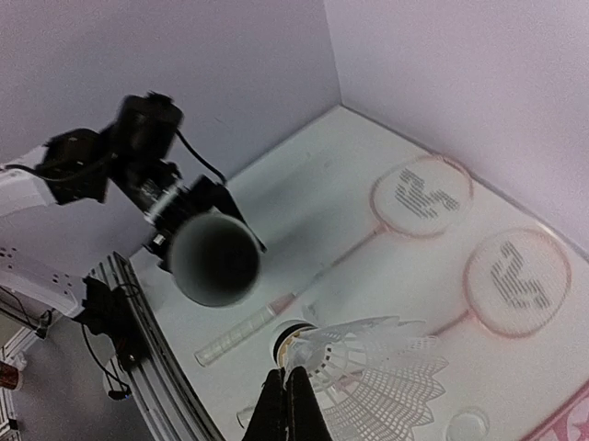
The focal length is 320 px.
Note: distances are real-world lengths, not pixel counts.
The straight-line distance between the spot at (274, 333) and the spot at (433, 175) is 46.1 cm.
The camera is separated from the spot at (40, 296) by 40.1 cm.
The depth of the spot at (87, 204) is 58.6 cm.
Comparing how far the spot at (108, 50) and the spot at (433, 175) are from the camera, the farther is the spot at (433, 175).
Looking through the camera, the spot at (274, 333) is about 52.7 cm away.
The image puts the spot at (469, 322) at a depth of 44.8 cm.
By my estimate, the spot at (146, 338) is 56.2 cm from the camera.
The direct distance between the spot at (469, 322) and the spot at (146, 338) works out to 59.9 cm.
